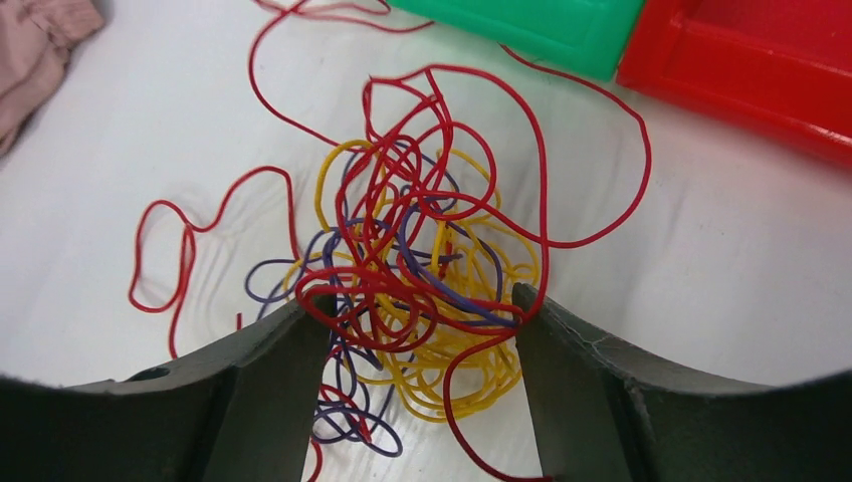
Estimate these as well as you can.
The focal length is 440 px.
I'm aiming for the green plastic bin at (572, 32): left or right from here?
right
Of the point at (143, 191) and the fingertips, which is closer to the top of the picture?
the point at (143, 191)
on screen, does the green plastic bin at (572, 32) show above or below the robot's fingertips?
above
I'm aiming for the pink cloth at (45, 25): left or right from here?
left
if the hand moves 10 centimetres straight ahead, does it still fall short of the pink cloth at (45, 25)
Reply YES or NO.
YES
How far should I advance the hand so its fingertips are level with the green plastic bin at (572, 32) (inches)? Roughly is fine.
4 inches
